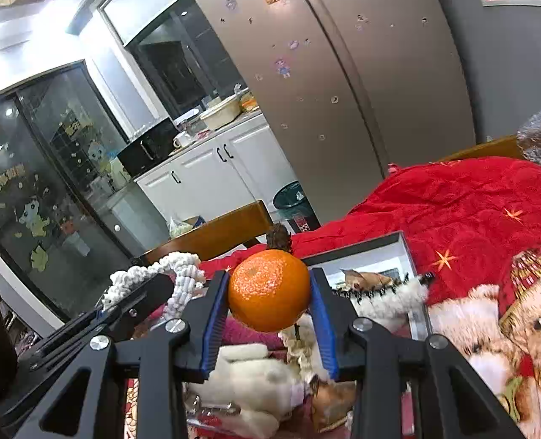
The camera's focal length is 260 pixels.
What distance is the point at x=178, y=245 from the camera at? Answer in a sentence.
The camera is separated from the point at x=178, y=245 by 667 mm.
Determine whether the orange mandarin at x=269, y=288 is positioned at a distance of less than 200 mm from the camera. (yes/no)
Yes
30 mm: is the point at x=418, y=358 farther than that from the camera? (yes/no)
Yes
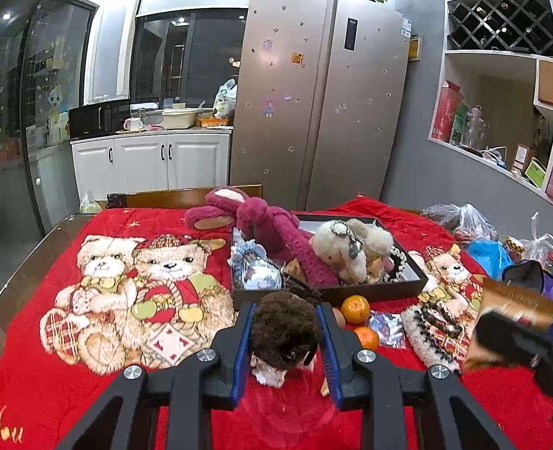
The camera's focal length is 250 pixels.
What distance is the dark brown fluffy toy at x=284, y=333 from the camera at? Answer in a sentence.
The camera is separated from the dark brown fluffy toy at x=284, y=333 by 93 mm.
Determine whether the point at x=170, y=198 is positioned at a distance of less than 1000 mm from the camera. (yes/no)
Yes
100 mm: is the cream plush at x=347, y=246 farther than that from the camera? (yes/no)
Yes
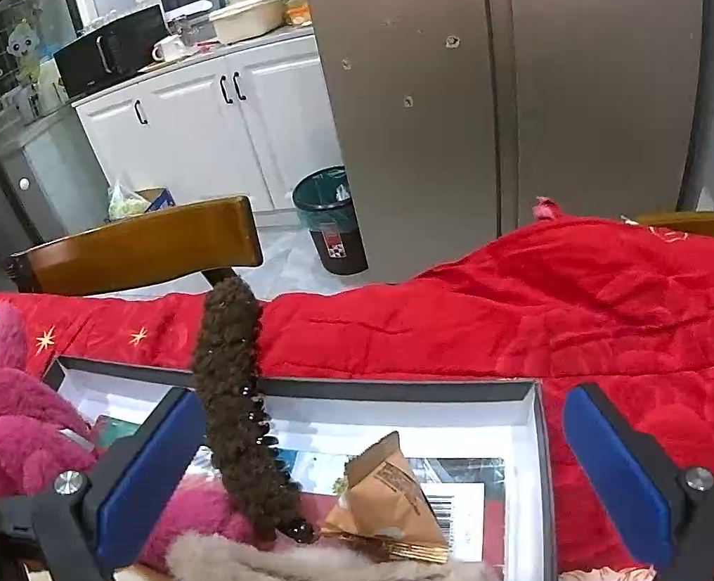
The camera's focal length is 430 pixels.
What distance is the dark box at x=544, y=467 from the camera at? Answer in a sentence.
The camera is separated from the dark box at x=544, y=467 by 154 mm.
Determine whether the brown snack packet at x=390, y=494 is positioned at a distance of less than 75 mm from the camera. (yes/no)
No
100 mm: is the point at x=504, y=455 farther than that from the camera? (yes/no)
Yes
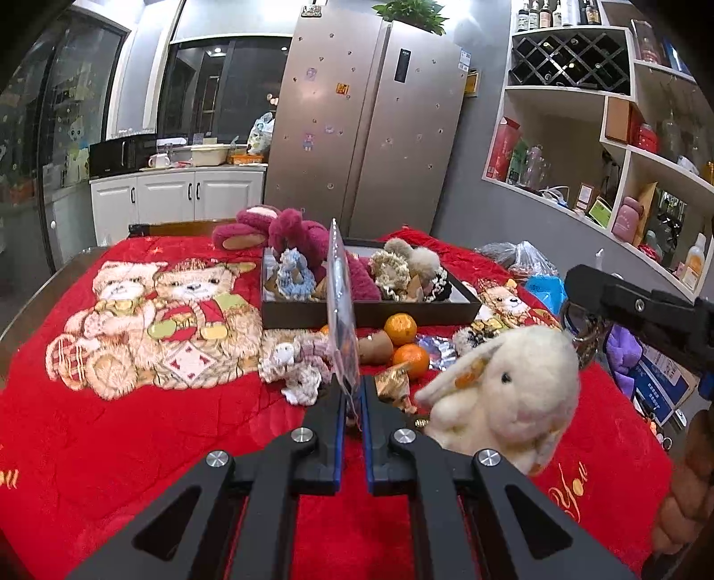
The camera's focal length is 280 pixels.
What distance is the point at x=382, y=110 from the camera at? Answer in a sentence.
The camera is separated from the point at x=382, y=110 by 1038 mm.
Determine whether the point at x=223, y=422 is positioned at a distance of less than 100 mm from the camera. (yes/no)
No
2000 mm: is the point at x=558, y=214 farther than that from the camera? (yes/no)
No
